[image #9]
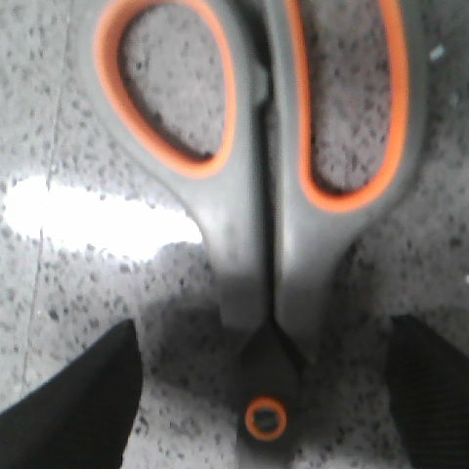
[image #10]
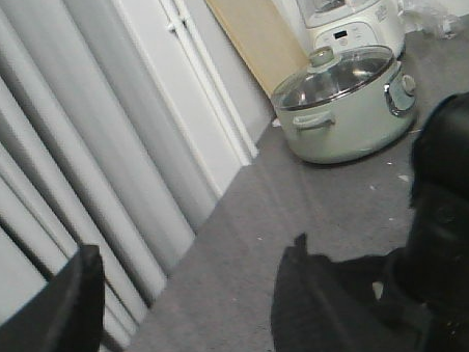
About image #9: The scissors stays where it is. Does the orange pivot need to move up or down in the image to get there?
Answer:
Up
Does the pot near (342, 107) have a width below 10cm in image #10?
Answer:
No
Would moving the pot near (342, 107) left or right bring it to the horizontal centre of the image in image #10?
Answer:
Left
